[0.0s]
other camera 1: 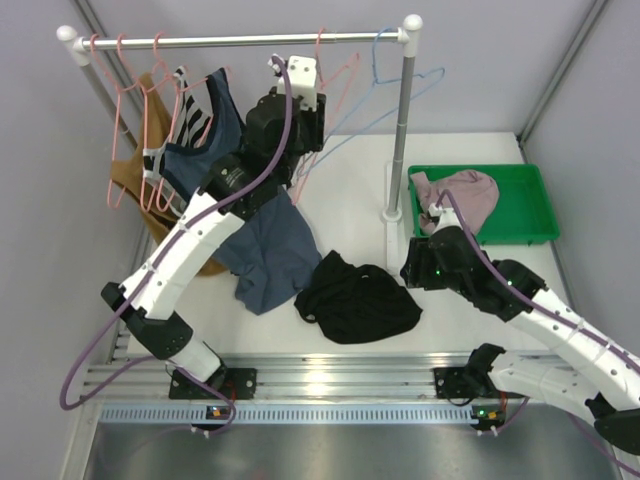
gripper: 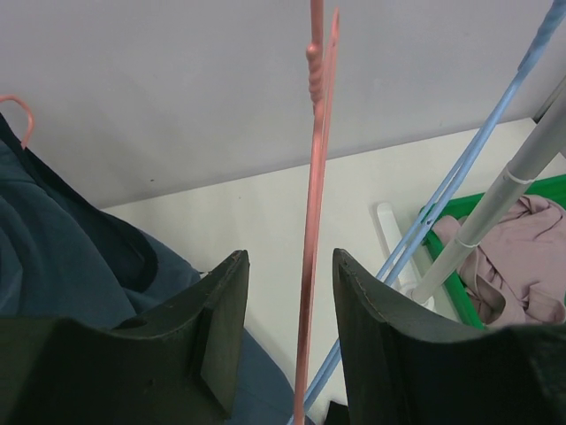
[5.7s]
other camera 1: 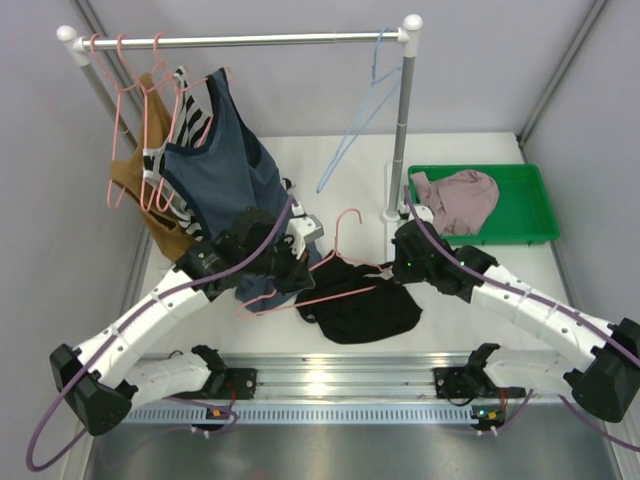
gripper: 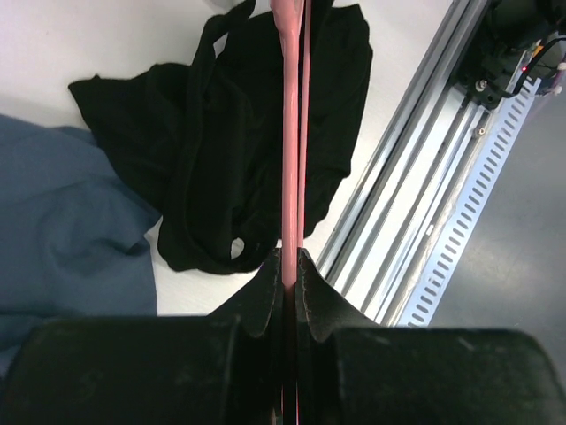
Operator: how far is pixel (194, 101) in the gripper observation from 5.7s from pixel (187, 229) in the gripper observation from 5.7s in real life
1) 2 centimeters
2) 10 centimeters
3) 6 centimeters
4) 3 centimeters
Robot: 2
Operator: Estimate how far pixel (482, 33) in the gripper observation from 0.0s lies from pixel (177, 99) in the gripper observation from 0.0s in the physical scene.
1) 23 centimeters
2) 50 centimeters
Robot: 2
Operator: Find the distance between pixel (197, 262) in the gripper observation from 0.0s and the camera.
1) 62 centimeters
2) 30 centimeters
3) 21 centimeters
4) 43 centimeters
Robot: 1
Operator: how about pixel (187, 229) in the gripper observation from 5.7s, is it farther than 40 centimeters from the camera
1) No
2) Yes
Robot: 1
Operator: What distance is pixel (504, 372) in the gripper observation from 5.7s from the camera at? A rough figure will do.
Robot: 3 centimeters
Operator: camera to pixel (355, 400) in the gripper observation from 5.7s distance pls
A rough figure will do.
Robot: 3 centimeters
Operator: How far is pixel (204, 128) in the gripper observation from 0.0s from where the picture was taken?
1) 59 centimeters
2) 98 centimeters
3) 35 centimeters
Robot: 1
